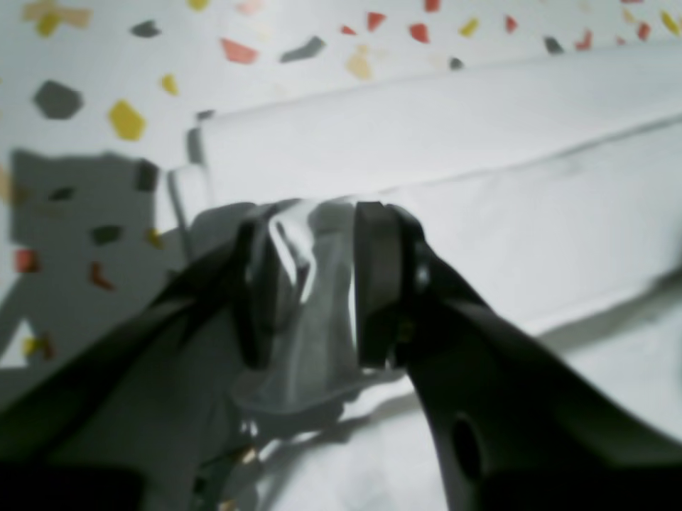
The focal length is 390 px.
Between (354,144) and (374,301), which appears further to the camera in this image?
(354,144)

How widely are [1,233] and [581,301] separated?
219 mm

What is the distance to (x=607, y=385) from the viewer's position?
16.4cm

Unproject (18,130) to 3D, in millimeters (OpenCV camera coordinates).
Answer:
(-109, -43, 127)

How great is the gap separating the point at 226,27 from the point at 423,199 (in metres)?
0.098

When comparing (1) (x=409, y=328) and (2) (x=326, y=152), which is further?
(2) (x=326, y=152)

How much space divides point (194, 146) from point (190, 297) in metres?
0.082

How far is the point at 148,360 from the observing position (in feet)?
0.204

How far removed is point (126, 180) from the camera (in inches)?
5.25

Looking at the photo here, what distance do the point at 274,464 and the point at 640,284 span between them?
0.548 feet

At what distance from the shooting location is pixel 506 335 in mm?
68

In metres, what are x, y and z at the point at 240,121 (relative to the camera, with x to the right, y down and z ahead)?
(-0.035, -0.047, 0.134)

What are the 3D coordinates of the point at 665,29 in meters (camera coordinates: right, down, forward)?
(0.148, -0.103, 0.179)

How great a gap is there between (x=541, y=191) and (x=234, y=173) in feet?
0.399

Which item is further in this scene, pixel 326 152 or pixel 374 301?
pixel 326 152

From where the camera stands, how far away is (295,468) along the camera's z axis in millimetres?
135

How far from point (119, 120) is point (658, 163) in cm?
21.9

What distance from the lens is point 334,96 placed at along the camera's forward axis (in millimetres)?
142

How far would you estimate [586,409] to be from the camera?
0.177 feet

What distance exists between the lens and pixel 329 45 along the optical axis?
0.493 feet

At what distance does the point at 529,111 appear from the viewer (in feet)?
0.524
